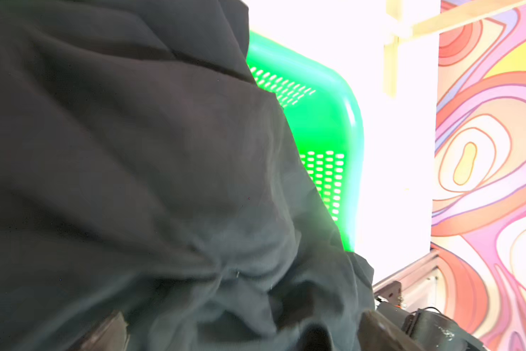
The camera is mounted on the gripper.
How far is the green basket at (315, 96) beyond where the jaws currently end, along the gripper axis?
19cm
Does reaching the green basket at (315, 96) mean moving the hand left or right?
Right
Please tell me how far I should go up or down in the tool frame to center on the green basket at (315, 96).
Up 6cm
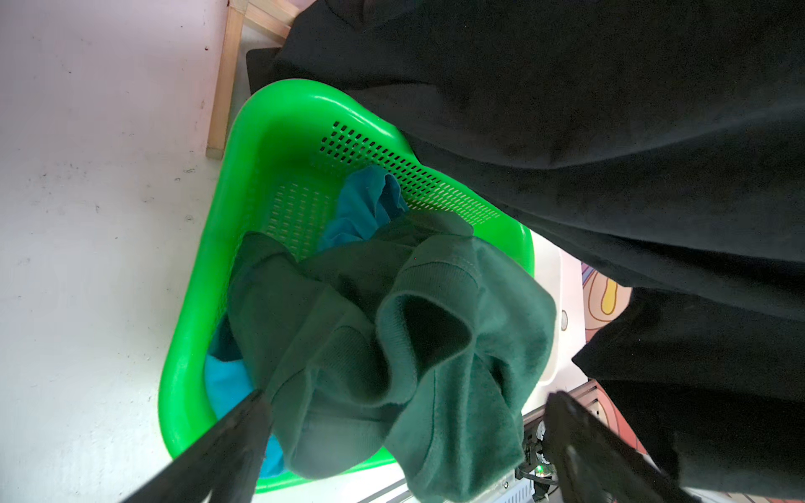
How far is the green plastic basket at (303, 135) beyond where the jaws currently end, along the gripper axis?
19cm
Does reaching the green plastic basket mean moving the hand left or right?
Left
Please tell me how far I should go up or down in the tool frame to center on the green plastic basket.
Up 6cm
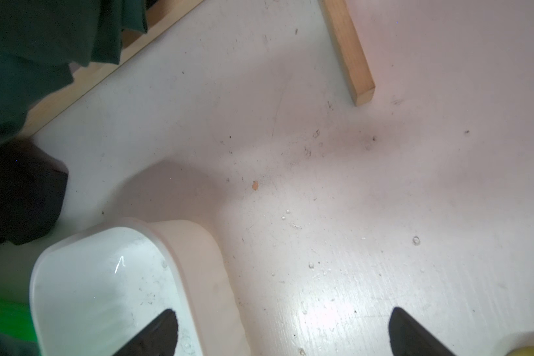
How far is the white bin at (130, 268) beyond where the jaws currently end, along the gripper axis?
11cm
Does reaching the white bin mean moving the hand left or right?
Left
